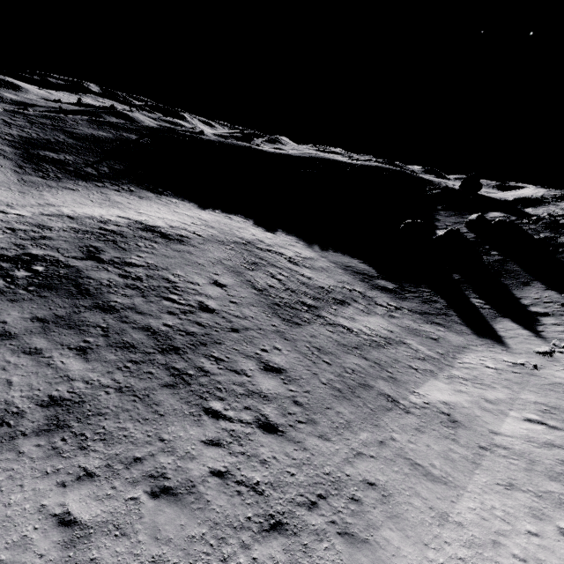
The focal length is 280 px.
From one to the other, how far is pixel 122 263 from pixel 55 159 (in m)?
29.1

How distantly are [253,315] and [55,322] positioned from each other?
978 cm

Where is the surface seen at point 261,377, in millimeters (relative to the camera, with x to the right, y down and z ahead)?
(-978, 4514, 13312)

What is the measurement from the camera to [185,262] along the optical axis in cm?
2088

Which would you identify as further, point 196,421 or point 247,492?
point 196,421

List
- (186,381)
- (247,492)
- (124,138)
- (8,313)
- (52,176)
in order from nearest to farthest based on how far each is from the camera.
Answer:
1. (247,492)
2. (186,381)
3. (8,313)
4. (52,176)
5. (124,138)

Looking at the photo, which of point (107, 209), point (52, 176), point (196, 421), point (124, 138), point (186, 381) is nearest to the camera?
point (196, 421)

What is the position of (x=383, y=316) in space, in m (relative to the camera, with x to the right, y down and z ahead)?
(7.79, 2.66, 21.58)

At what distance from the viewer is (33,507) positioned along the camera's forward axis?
7461 millimetres

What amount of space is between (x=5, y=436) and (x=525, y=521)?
1720 cm

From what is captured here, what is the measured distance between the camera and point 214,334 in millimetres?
15102

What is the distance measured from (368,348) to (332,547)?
1064 centimetres

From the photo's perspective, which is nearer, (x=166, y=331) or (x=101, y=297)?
(x=166, y=331)

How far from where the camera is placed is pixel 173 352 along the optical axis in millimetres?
13398

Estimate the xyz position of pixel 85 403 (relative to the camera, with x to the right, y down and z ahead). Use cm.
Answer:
(-722, 444, 1034)

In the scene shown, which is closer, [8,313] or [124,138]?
[8,313]

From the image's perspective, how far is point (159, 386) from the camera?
11.7m

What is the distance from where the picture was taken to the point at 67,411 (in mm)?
9938

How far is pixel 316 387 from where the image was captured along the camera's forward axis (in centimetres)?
1359

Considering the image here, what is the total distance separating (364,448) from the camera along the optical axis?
11.3 m

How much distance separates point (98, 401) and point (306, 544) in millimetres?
8493

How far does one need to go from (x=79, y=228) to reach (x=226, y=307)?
1451cm

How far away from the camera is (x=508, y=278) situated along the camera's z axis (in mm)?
26609
